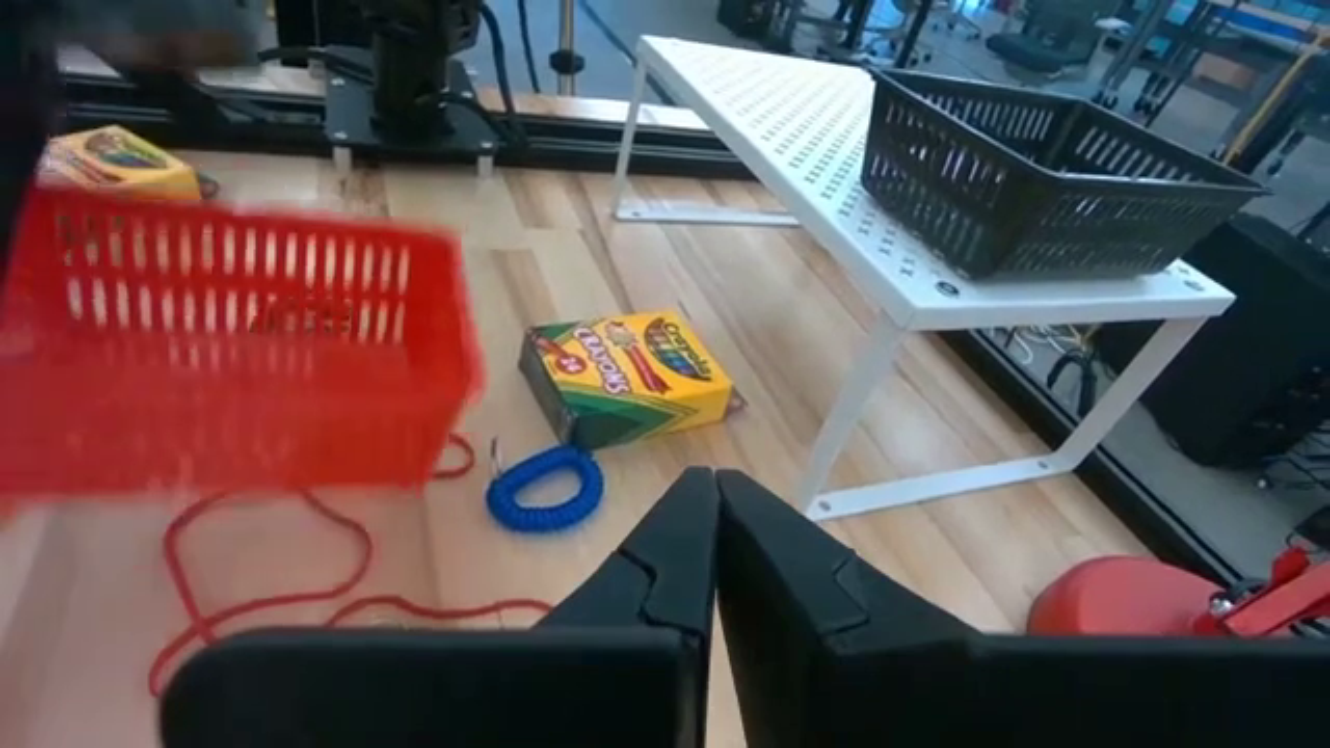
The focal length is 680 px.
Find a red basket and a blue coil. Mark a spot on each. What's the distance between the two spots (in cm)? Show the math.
Red basket: at (223, 343), depth ~ 28.3 cm
Blue coil: at (520, 518), depth ~ 30.0 cm
Difference across the image ~ 14.5 cm
Depth difference = 30.0 - 28.3 = 1.7 cm
Straight-line distance = sqrt(difference across the image**2 + depth difference**2) = sqrt(14.5**2 + 1.7**2) = 14.6 cm
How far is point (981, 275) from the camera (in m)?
0.272
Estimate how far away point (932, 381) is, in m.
0.471
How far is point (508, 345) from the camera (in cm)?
39.7
